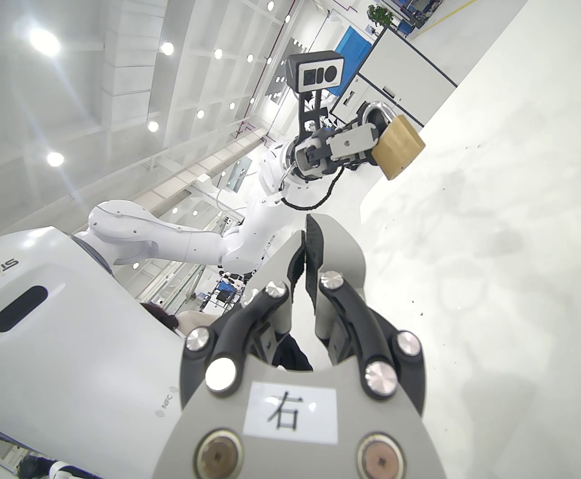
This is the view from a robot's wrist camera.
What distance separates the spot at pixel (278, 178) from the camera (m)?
roughly 0.384 metres
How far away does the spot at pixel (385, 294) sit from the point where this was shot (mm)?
roughly 313 millimetres
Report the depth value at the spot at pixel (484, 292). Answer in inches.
roughly 7.3 inches
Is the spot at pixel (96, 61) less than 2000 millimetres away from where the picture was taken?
no
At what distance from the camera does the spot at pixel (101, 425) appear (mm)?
roughly 236 millimetres
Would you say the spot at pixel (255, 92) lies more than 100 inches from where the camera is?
yes
